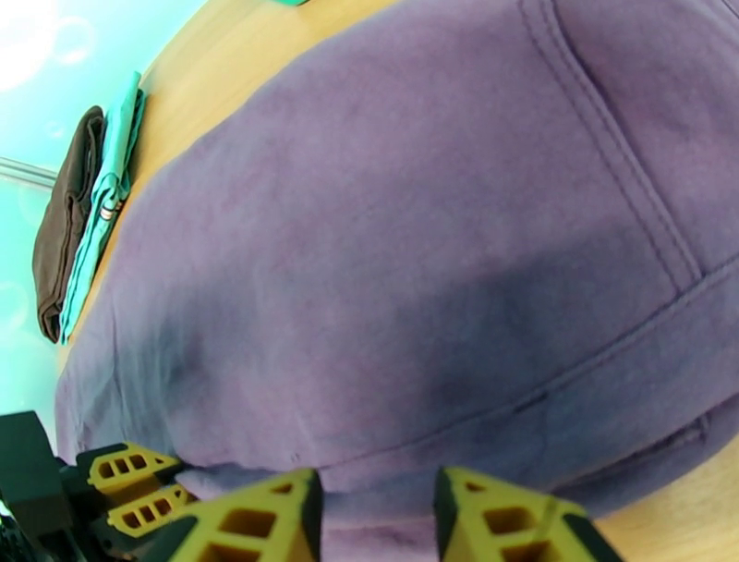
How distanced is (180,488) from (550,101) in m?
0.264

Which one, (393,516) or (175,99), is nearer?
(393,516)

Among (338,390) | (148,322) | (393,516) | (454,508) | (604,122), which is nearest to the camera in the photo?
(454,508)

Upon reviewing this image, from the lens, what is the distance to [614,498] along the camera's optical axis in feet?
0.291

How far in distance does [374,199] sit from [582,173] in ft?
0.240

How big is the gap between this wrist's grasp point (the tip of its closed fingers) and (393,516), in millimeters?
41

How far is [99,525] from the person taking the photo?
5.34 inches

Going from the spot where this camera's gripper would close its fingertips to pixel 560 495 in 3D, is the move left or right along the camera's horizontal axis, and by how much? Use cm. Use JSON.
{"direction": "right", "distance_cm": 5.4}

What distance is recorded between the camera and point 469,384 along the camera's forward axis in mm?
115

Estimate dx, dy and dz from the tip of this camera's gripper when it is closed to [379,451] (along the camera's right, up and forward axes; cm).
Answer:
(-0.2, -0.7, 3.8)

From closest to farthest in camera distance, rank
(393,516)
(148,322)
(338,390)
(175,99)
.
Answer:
(393,516) → (338,390) → (148,322) → (175,99)

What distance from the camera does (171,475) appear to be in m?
0.190

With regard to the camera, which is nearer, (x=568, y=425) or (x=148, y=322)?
(x=568, y=425)

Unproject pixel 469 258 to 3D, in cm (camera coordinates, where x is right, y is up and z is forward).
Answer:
(2.8, 1.0, 11.9)

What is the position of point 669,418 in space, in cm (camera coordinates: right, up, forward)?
(7.9, -3.4, 7.7)

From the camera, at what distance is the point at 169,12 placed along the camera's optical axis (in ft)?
1.236

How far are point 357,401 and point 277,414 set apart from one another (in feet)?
0.145

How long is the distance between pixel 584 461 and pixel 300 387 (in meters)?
0.107

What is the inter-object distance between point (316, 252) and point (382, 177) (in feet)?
0.129

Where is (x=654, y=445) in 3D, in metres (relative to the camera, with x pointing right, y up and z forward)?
(0.079, -0.044, 0.082)

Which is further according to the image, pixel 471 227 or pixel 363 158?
pixel 363 158

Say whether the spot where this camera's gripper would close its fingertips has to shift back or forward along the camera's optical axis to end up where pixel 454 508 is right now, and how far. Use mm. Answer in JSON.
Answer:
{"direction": "back", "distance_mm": 19}

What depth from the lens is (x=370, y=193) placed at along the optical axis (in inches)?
5.47

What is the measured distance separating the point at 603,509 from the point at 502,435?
0.045 metres

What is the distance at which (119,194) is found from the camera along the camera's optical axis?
0.319 metres

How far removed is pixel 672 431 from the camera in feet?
0.252

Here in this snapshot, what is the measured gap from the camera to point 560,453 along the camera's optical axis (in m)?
0.094
